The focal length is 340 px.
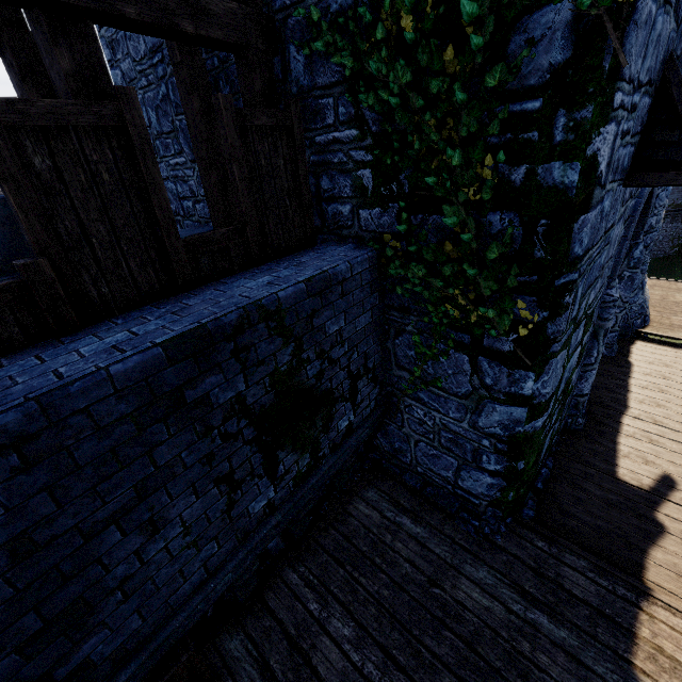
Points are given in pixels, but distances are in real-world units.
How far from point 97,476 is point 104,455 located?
0.49 feet

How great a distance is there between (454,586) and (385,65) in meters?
6.04

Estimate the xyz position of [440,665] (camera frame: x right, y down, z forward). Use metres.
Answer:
(1.10, 3.59, 3.77)

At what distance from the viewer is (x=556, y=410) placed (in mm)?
5273

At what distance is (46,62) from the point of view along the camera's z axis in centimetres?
284

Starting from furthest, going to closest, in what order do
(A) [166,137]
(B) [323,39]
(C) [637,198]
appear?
(A) [166,137] > (C) [637,198] > (B) [323,39]

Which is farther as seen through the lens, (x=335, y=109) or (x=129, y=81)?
(x=129, y=81)

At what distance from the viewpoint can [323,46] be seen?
369cm

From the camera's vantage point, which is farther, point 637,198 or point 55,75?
point 637,198

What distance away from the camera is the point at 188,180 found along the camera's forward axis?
722 centimetres

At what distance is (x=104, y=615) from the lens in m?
2.60

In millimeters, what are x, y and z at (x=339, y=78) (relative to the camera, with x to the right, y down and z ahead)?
(-18, -3014, 3912)

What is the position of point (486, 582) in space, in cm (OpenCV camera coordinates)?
(190, 315, 445)

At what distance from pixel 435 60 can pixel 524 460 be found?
4.68 metres

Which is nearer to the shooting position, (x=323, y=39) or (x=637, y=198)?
(x=323, y=39)

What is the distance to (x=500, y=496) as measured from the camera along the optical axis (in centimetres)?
488

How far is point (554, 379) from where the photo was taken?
4.24 m

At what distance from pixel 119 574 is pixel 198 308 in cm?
217

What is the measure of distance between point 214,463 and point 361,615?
294 cm

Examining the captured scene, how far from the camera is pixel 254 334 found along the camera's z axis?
3104 mm

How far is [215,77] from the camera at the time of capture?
534 cm

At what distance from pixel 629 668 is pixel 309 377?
4.59 m

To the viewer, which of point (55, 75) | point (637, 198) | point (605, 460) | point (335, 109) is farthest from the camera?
point (605, 460)
